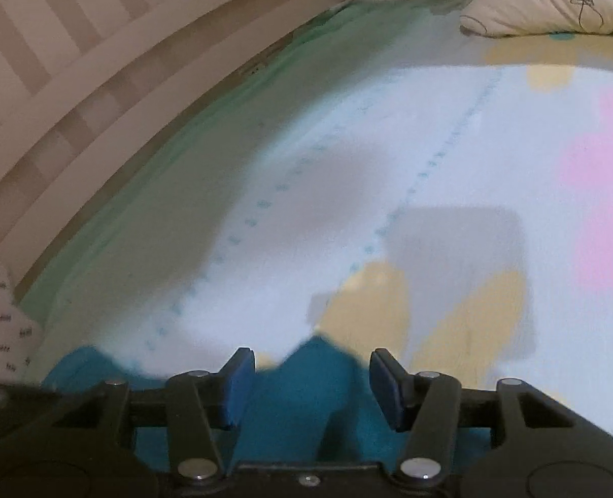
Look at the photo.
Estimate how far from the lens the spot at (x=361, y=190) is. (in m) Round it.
I'd say 0.35 meters.
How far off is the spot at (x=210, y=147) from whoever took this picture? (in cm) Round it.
The depth is 62 centimeters.
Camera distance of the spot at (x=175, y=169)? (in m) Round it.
The spot at (x=175, y=169) sits about 0.63 meters away.
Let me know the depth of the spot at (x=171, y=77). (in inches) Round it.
It's about 26 inches away.
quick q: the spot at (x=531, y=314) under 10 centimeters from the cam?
No
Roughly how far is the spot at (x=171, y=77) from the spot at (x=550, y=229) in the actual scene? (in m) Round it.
Around 0.68 meters.
